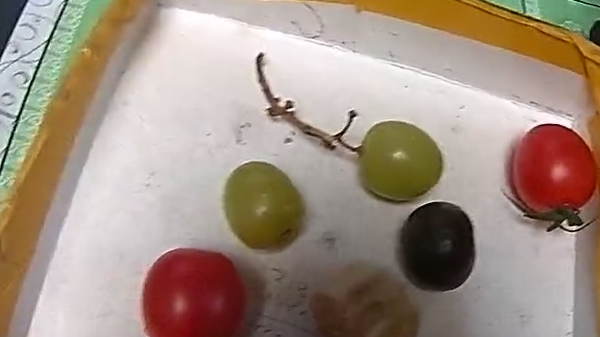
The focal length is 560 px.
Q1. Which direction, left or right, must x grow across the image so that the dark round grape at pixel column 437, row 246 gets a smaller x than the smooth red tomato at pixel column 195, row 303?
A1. Left

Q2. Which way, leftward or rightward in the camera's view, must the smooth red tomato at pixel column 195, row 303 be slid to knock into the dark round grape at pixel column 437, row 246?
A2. Rightward

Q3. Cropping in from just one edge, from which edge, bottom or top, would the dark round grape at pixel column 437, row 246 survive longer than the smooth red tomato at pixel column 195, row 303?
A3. Bottom

